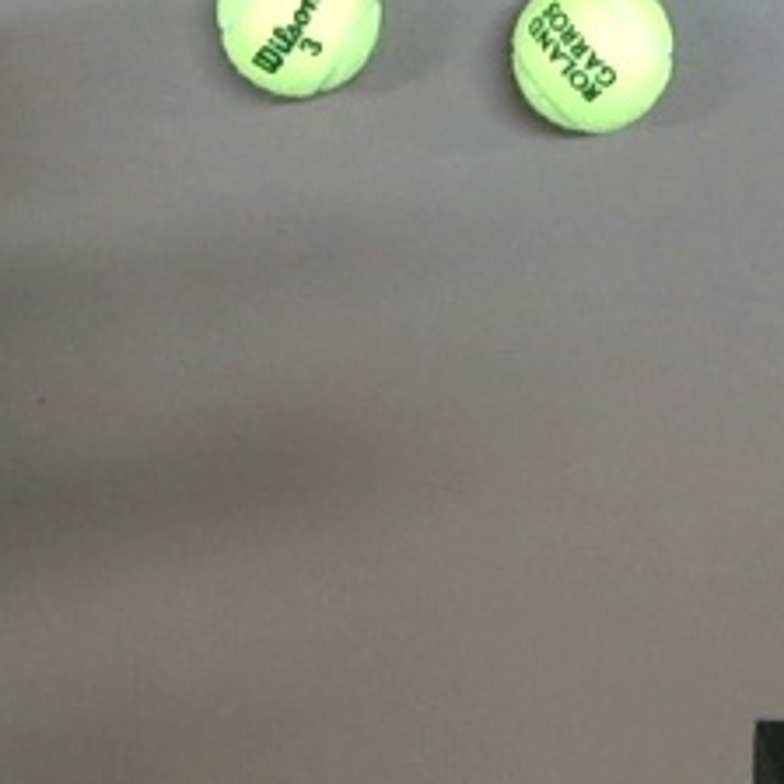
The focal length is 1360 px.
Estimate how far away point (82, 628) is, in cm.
66.1
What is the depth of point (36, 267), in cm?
62.9
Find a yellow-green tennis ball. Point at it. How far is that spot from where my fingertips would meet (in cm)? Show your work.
Where the fingertips would meet: at (356, 747), depth ≈ 16.4 cm
Yellow-green tennis ball: at (589, 29), depth ≈ 55.1 cm
Forward = object depth - fingertip depth = 55.1 - 16.4 = 38.7 cm
Right of the fingertips ≈ 6.9 cm
Down from the fingertips ≈ -15.1 cm
Total distance = √(forward² + right² + down²) = √(38.7² + 6.9² + (-15.1)²) = 42.1 cm
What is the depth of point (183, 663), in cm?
66.4
